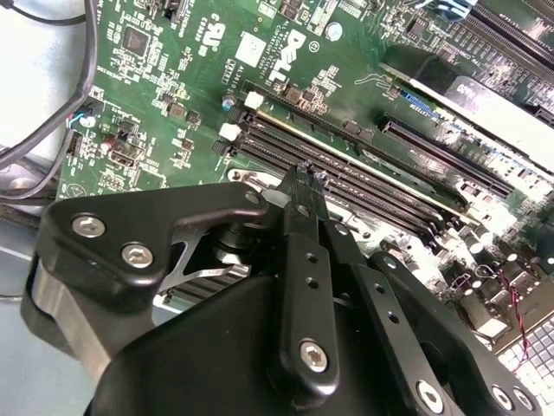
Pixel 316,245 lies at roughly 10.4 centimetres from the camera.
The distance from pixel 518,42 to pixel 54,316 is 21.1 centimetres.
Measured from the camera, pixel 199,190 is 10.6 centimetres away.
Looking through the camera, pixel 362,73 is about 17.5 centimetres away.
Measured from the camera, pixel 17,81 is 19.1 centimetres away.
Of pixel 518,42 and pixel 54,316, the one in front from the camera's view is pixel 54,316.
Pixel 199,190 lies at a distance from pixel 316,245 of about 3.9 centimetres.
Seen from the camera, pixel 473,174 lies at a depth of 19.2 centimetres.
